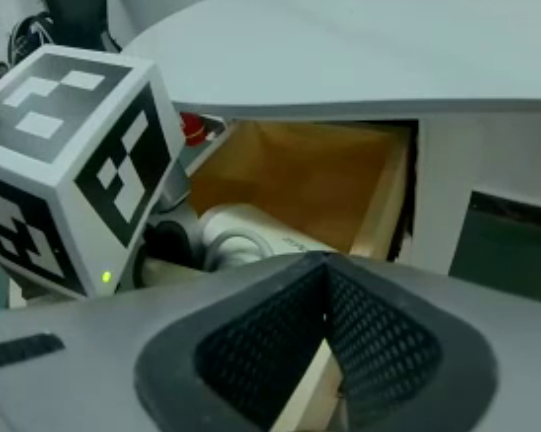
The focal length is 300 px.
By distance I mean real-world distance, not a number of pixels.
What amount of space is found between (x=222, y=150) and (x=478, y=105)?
0.986ft

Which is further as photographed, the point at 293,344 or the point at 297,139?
the point at 297,139

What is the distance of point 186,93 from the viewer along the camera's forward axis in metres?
0.17

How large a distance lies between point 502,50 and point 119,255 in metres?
0.22

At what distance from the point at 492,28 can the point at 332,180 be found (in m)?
0.27

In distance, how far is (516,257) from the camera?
76.0cm

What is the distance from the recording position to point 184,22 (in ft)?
1.08

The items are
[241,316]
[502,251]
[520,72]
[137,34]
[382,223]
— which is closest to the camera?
[241,316]

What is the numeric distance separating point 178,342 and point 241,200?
1.168ft

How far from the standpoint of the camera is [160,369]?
62 millimetres

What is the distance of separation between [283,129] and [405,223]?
7.43 inches

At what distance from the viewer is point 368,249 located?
219 millimetres

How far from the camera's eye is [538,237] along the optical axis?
29.25 inches

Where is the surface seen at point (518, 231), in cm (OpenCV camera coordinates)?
(76.4, 10.5, 78.2)

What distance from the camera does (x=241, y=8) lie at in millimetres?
314

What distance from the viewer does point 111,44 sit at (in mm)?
1196

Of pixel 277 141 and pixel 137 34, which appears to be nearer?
pixel 277 141

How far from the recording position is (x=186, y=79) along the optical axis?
0.19 meters

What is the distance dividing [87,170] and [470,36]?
21.4 centimetres

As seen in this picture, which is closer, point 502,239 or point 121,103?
point 121,103

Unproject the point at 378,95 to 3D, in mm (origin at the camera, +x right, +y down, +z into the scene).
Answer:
(49, -53, 121)

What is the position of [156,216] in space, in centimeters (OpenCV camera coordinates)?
(-7.3, 0.2, 19.8)

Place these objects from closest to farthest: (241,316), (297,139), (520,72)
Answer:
(241,316) < (520,72) < (297,139)
